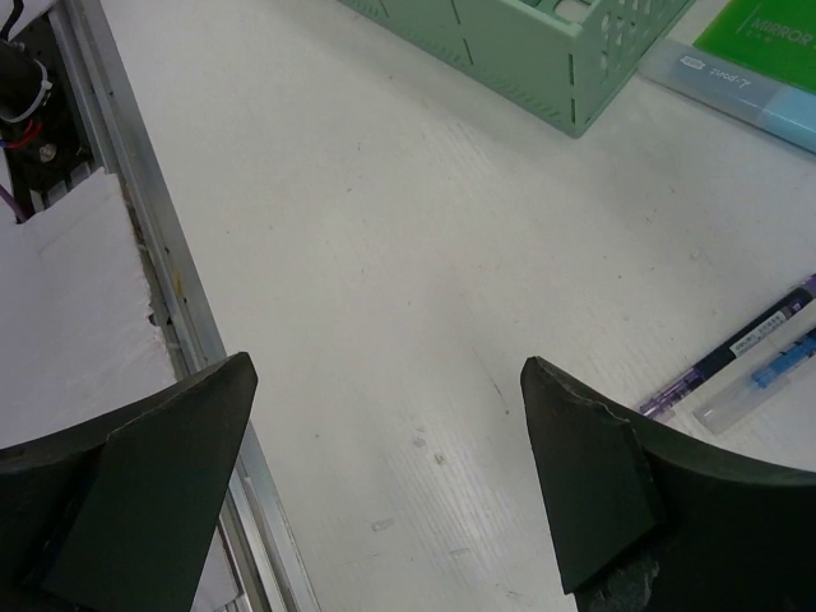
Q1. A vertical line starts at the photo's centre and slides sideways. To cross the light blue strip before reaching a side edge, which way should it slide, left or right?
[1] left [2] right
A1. 2

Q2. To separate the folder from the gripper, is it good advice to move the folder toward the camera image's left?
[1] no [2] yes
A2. 1

